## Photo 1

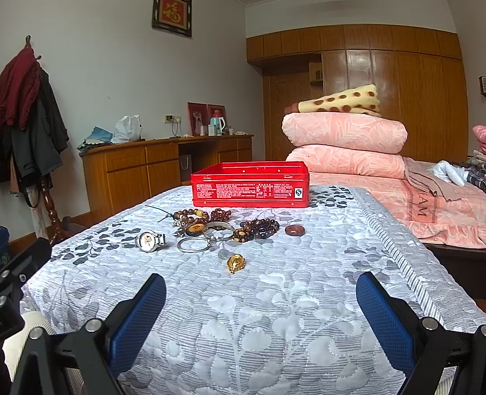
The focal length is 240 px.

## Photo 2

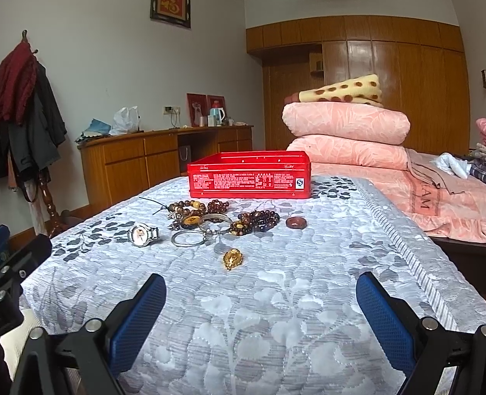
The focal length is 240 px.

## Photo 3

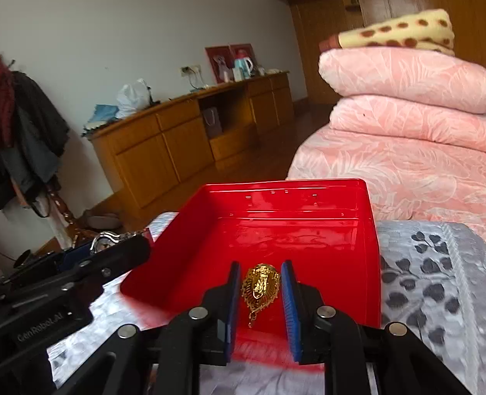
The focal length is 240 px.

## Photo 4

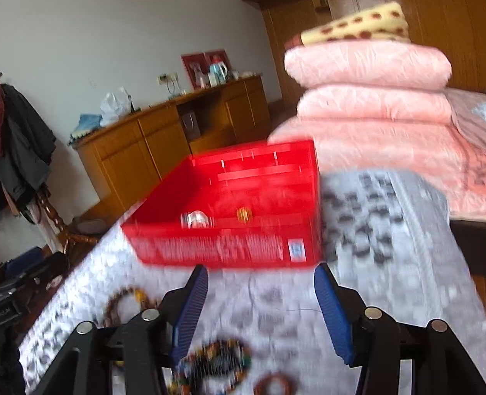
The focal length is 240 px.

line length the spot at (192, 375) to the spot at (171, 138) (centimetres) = 185
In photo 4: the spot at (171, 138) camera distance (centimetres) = 182
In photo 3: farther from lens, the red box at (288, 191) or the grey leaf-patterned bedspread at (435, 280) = red box
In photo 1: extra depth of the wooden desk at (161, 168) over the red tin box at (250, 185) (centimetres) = 150
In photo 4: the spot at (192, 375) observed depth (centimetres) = 15
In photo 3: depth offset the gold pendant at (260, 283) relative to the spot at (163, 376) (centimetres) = 7
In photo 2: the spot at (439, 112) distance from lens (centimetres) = 237
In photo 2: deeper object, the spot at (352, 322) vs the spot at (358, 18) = spot at (358, 18)
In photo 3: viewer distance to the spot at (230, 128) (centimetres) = 210
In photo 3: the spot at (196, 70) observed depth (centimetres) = 217
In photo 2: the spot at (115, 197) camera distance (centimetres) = 162
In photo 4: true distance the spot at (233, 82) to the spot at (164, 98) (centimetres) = 73
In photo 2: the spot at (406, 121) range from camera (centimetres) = 88
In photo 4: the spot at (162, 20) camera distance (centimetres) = 197
